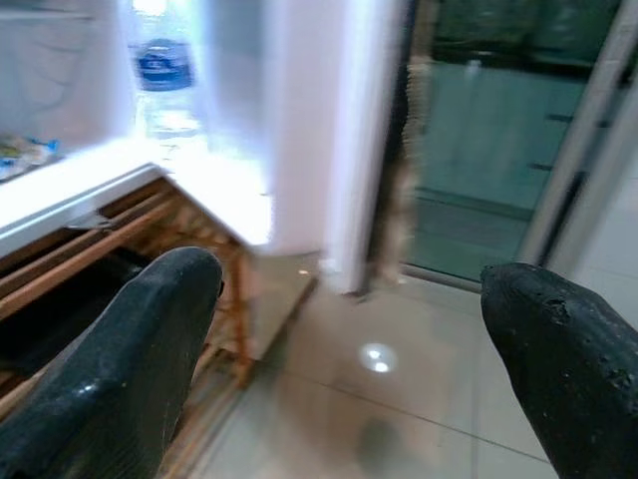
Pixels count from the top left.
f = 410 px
Q: At what distance from the camera does pixel [582, 400] appear (centimetres)? Tell me briefly.
A: Depth: 6.5 cm.
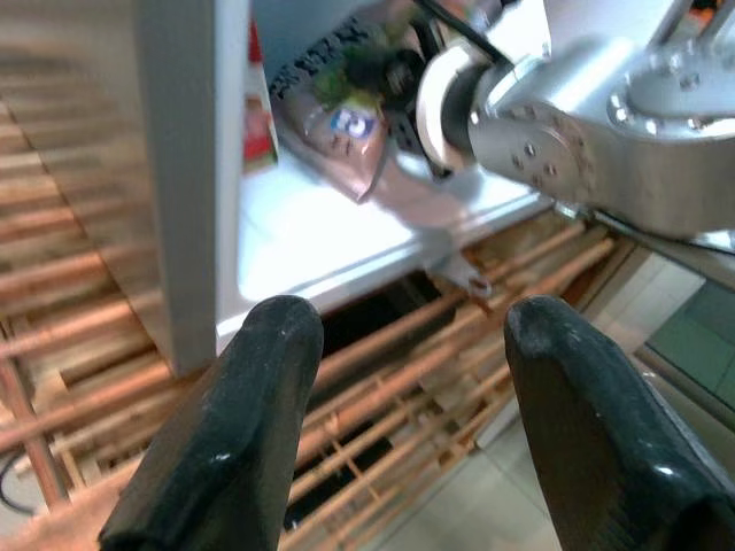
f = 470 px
Q: At what distance from the camera does pixel [431, 245] appear (centimetres)? Tell me briefly.
A: Depth: 31.0 cm.
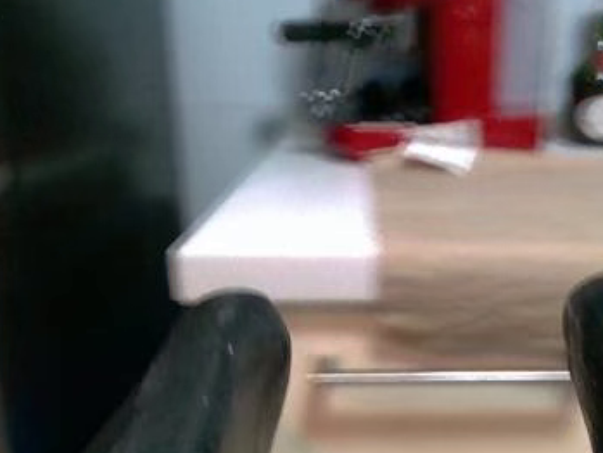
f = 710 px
Q: At what distance from the camera does pixel [204, 0] appear (centimetres)? Tell me briefly.
A: Depth: 96.0 cm.
